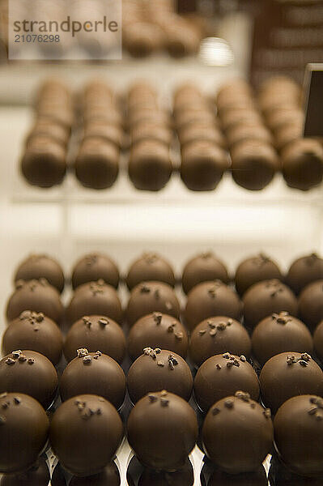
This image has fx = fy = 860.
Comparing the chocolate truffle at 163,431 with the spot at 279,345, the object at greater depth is the spot at 279,345.
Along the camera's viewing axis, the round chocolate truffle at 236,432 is 30.3 cm out.
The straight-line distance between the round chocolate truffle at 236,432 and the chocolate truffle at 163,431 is 2.6 cm.
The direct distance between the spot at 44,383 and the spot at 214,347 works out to 7.0 cm.
